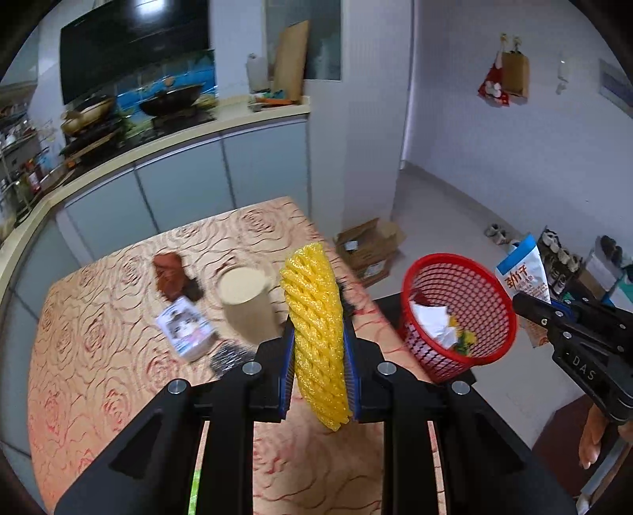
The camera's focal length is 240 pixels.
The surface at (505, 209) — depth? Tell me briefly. Relative to the camera, the surface at (505, 209) sits at a depth of 57.3 inches.
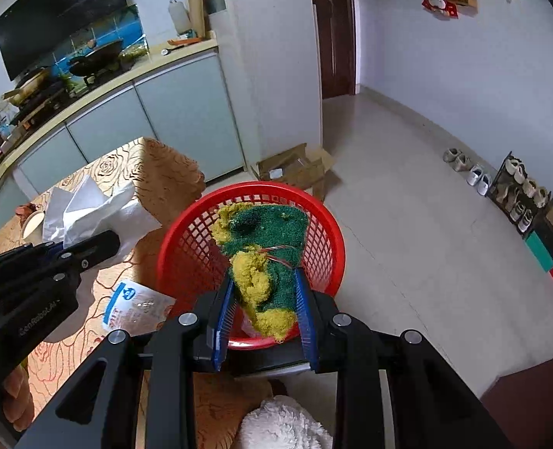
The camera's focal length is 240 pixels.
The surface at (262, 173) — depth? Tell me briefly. Relative to the camera, the surface at (262, 173) sits at a depth of 40.5 inches.
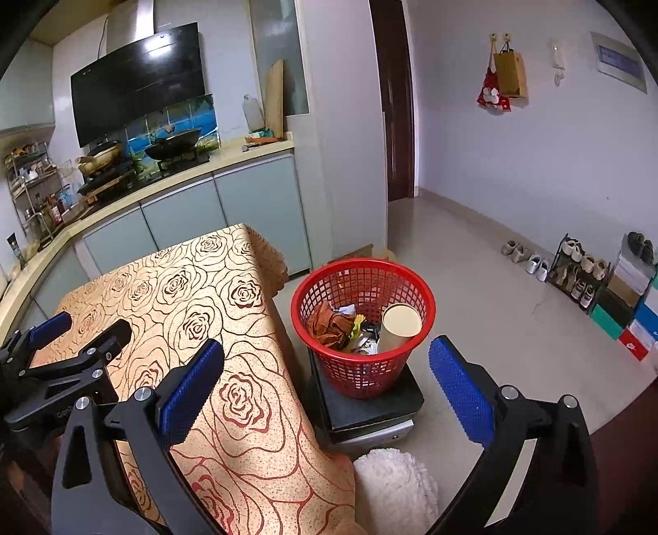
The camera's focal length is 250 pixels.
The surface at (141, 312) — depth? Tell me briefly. Relative to the camera, the surface at (141, 312) sits at a depth of 14.6 inches.
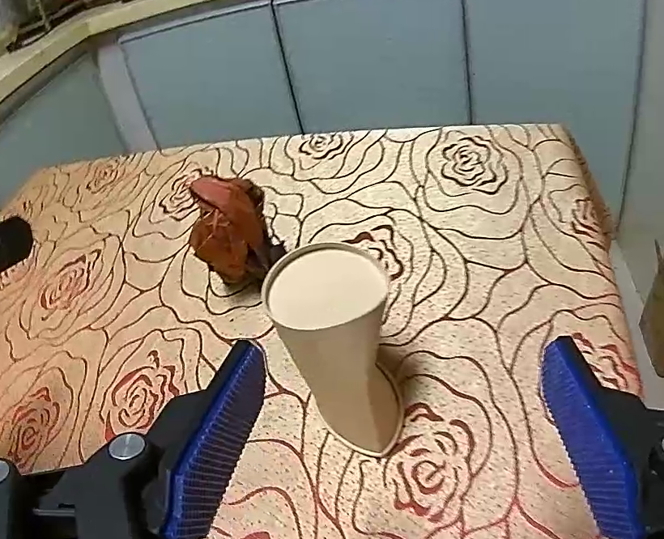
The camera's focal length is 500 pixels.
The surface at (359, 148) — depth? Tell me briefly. Relative to the camera, the surface at (359, 148) sits at a depth of 17.4 inches.
